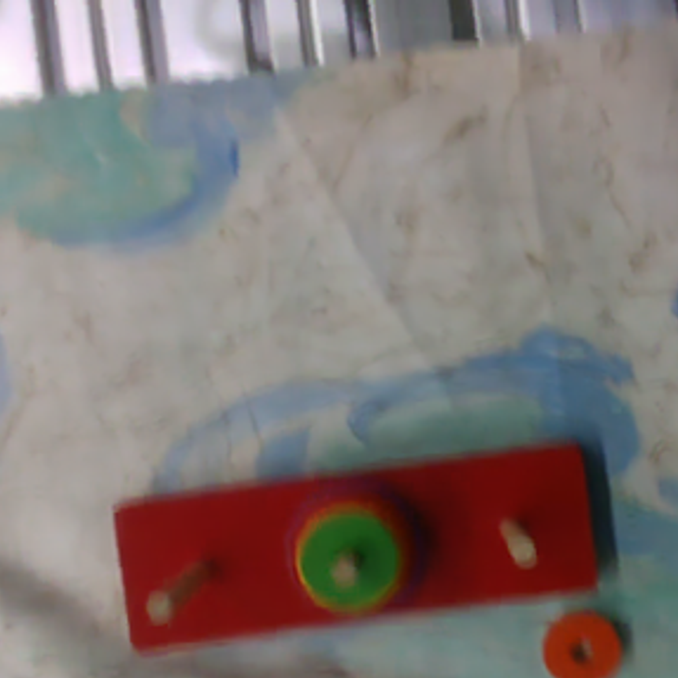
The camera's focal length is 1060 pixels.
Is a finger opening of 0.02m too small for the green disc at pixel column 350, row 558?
yep
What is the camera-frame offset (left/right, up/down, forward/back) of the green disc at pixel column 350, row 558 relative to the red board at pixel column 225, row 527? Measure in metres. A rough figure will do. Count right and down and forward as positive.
+0.05, +0.01, -0.05
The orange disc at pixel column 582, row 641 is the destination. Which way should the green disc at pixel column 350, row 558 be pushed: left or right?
right
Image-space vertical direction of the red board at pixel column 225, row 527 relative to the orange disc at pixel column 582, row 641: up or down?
up
